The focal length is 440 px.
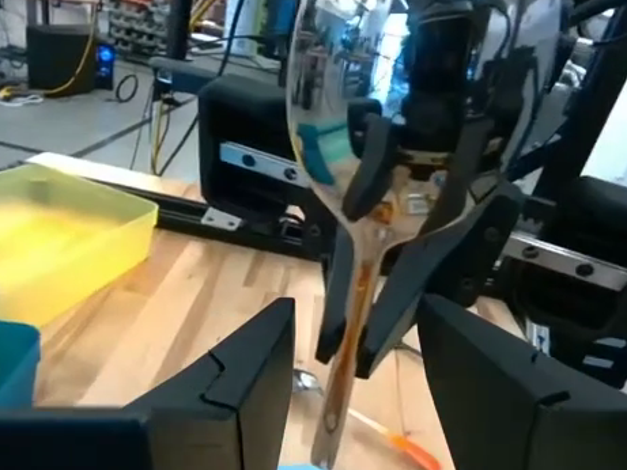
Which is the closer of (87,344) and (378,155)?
(378,155)

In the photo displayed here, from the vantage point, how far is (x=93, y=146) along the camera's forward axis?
3275mm

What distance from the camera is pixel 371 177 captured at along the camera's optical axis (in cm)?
11.6

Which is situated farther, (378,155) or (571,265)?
(571,265)

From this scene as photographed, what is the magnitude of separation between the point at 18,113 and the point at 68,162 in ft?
11.541

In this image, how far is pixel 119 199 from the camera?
55.1 cm

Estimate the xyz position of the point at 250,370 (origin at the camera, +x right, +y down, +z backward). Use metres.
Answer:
(-0.010, 0.021, -0.068)

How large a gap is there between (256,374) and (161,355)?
37.0 centimetres

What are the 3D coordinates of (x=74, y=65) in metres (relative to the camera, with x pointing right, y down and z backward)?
(-2.333, -1.649, -4.277)

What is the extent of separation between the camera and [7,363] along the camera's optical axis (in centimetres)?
31.0

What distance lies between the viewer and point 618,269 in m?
0.159

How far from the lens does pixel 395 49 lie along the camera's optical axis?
113mm

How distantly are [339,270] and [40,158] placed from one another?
757mm

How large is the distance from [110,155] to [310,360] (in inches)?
125.92

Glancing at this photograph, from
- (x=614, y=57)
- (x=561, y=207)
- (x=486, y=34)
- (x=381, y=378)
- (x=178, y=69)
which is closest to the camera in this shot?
(x=486, y=34)

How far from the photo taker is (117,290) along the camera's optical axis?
1.544 feet

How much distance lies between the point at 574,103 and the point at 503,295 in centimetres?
27.5

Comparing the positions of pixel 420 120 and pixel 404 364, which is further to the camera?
pixel 404 364

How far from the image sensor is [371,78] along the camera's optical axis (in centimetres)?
11.5

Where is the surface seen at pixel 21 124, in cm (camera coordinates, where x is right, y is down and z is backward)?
(-222.3, -84.2, -333.6)

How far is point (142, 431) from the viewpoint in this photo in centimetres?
3.5

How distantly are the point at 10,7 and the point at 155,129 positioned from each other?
441.8 centimetres

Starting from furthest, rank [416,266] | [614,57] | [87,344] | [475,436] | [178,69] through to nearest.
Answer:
1. [178,69]
2. [614,57]
3. [87,344]
4. [416,266]
5. [475,436]
